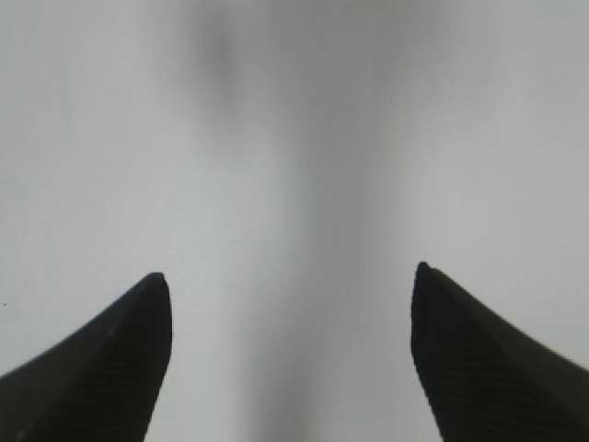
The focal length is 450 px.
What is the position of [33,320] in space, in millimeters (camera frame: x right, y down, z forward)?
(-137, 61, 238)

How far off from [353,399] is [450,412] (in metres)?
0.17

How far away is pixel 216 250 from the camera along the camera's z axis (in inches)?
8.99

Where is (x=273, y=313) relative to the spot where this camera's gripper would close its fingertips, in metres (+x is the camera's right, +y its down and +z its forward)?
(-0.011, 0.032, 0.118)

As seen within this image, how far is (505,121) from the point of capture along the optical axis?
0.699 ft

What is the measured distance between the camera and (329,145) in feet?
0.70

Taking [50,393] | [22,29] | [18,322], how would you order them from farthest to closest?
[18,322] → [22,29] → [50,393]

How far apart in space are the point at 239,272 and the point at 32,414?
17.0cm

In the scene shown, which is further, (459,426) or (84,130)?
(84,130)

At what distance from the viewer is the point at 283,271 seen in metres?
0.23

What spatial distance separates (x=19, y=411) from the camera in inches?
2.50

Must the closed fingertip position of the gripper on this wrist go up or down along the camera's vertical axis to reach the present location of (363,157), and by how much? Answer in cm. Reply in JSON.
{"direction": "up", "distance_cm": 4.8}

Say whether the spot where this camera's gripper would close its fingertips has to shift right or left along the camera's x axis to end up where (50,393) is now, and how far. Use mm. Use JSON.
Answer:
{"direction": "left", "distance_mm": 36}

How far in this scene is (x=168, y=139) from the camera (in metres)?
0.21

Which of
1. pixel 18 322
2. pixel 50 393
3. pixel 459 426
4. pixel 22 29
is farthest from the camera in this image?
pixel 18 322

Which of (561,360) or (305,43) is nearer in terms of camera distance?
(561,360)

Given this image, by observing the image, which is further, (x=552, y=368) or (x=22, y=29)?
(x=22, y=29)

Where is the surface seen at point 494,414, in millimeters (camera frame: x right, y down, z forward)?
(34, 36, 77)

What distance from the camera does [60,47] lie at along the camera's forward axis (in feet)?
0.65

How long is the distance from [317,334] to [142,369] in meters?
0.16

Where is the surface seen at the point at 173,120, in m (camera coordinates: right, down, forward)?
(-0.057, -0.039, 0.210)

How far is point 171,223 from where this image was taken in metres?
0.22

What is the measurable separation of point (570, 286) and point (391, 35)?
0.523ft

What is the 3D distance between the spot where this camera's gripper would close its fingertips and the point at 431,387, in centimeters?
4.0

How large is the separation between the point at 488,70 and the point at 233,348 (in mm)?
188

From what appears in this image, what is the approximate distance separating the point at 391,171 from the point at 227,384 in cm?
14.6

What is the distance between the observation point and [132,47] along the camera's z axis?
200 mm
